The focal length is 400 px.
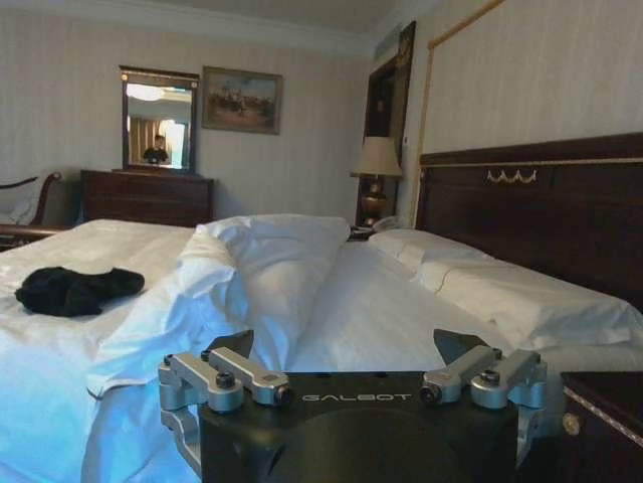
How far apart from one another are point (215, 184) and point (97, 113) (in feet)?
4.198

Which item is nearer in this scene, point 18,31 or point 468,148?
point 468,148

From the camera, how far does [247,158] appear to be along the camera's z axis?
13.620 ft

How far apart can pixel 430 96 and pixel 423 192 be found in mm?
702

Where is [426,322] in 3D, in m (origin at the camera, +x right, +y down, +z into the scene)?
(0.311, 0.225, 1.187)

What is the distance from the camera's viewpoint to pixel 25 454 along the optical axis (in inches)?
26.73

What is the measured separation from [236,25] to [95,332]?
3.869 m

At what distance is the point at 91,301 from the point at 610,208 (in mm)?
1582

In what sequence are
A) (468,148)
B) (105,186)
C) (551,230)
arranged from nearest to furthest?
1. (551,230)
2. (468,148)
3. (105,186)

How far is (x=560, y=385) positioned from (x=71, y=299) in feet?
3.829

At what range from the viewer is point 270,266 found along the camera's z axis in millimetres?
1160

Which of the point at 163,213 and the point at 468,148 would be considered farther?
the point at 163,213

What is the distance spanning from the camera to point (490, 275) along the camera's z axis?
1386 millimetres

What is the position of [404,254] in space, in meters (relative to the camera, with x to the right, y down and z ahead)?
(0.419, 0.036, 2.039)

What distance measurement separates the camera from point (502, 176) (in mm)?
1880

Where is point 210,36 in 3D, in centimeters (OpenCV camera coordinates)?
(-110.1, -206.4, 387.0)

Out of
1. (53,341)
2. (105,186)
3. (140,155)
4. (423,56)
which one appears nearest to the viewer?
(53,341)

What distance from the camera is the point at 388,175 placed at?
2.995 metres

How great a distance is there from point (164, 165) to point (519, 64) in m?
3.309

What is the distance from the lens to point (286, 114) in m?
4.139

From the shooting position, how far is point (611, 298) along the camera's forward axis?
115.5cm

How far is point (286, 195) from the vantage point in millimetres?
4298

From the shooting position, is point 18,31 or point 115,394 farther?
point 18,31
